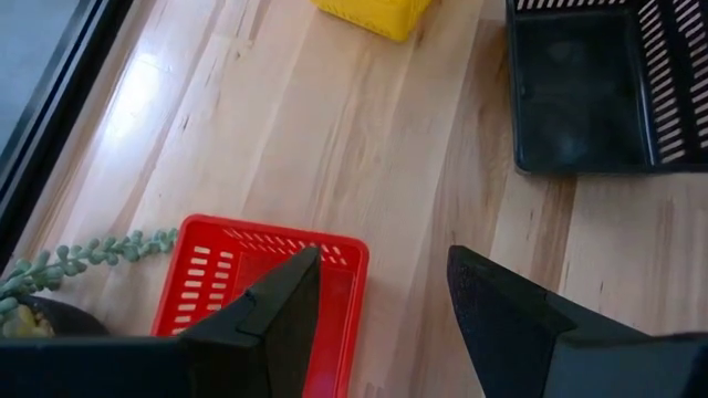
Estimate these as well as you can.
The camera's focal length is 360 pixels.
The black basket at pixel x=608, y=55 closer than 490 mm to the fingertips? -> yes
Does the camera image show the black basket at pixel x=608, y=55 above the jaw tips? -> yes
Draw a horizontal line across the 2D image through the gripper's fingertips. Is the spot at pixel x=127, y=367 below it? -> yes
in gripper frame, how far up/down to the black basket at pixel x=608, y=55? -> 68 mm up
